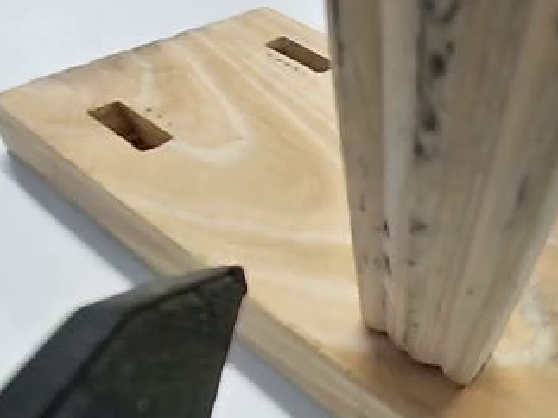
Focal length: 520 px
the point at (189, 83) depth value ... 235 millimetres.
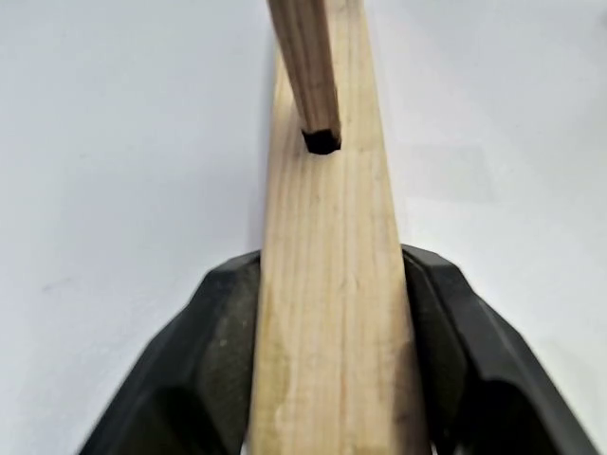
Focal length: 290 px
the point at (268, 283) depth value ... 79 millimetres.
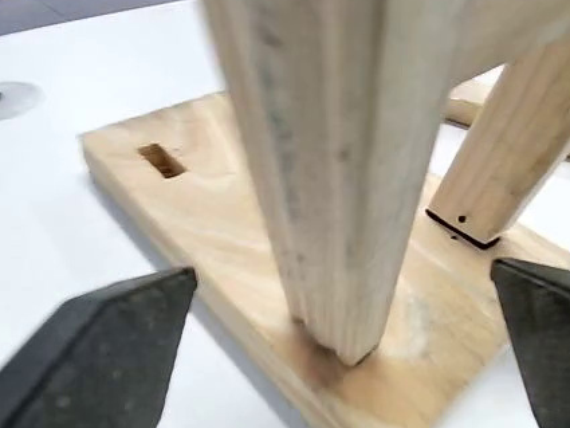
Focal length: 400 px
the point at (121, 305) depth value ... 70 millimetres.
